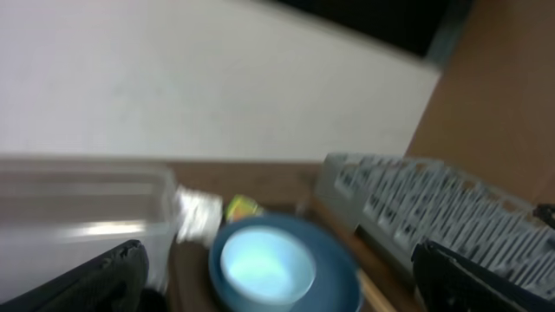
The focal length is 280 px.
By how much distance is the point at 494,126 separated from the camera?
2.824ft

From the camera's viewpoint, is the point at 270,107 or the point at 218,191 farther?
the point at 270,107

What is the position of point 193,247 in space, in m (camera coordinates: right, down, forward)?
(-0.126, 0.133, 0.409)

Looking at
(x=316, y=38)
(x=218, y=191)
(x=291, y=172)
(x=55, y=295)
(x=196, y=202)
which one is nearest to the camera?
(x=55, y=295)

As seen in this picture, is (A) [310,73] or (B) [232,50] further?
(A) [310,73]

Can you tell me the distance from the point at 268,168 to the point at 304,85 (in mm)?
236

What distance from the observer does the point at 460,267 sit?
0.241 ft

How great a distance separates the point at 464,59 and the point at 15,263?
1215mm

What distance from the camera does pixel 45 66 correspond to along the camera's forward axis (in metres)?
0.46

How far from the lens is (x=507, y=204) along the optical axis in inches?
30.90

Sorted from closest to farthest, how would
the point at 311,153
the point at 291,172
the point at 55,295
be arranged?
1. the point at 55,295
2. the point at 291,172
3. the point at 311,153

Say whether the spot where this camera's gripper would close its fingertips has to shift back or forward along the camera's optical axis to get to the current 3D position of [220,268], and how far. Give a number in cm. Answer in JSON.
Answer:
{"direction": "forward", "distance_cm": 24.2}

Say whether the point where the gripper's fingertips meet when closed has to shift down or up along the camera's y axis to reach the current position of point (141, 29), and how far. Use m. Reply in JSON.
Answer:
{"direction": "up", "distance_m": 0.259}

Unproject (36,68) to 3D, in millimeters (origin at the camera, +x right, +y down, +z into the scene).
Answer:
(-395, -141, 451)

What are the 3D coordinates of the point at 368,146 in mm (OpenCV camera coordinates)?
(308, -35, 979)

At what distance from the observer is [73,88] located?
19.17 inches

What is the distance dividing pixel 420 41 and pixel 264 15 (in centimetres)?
58.9

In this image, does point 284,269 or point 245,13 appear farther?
point 245,13

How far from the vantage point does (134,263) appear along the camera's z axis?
0.09m

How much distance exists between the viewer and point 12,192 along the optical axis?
322 mm

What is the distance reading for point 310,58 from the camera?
0.70 meters

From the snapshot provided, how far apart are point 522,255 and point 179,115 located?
79.4 centimetres

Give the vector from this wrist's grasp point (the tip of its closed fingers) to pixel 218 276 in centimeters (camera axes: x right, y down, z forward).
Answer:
(-7.2, 10.7, 23.3)

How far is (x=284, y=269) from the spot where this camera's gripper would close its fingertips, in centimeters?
32.6

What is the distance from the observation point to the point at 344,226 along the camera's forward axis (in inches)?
22.47

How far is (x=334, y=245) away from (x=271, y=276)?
0.342 ft

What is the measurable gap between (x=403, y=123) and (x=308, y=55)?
20.58 inches
